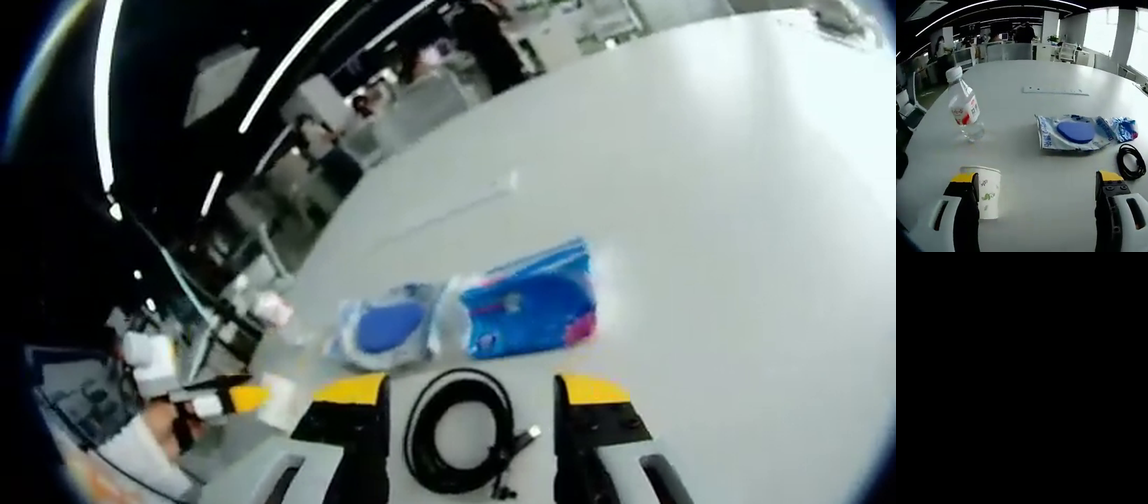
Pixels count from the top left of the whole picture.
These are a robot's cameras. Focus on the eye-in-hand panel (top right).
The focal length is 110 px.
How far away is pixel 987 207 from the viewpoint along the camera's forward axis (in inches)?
4.54

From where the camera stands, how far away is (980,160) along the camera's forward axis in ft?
0.737

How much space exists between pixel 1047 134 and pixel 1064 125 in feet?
0.210

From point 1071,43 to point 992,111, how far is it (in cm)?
554.5

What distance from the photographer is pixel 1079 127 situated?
0.860ft

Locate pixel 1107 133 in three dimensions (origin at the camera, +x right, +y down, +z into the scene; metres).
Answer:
(0.228, 0.022, 0.235)

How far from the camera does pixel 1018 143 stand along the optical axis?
0.841 feet

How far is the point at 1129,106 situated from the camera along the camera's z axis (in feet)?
1.216

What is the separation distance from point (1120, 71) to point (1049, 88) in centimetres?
222.2

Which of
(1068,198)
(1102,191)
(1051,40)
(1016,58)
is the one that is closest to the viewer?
(1102,191)

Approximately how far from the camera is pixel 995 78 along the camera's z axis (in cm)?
54.3

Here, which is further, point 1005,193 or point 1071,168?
point 1071,168

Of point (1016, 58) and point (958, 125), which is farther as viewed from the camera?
point (1016, 58)

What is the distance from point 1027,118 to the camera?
31.4 cm

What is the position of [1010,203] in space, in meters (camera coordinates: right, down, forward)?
(-0.026, 0.136, 0.163)

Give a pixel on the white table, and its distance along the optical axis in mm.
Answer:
[1024, 158], 228 mm

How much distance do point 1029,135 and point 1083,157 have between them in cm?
14.1

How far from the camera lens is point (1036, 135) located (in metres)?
0.269
